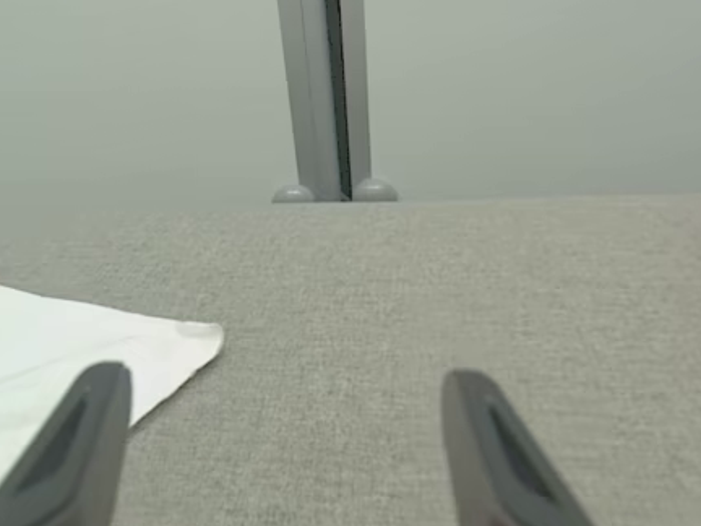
[request] What's the camera's distance to the point at x=664, y=507? Measure in centimeters. Just the number.
[reply] 19.8
[request] Could you estimate how far the point at x=192, y=379 is from the camera? Measure in centimeters. Just the number.
[reply] 25.2
[request] Checking: how far is the point at x=75, y=135 from my camera right now? Measure in centimeters. Just the number.
[reply] 68.5
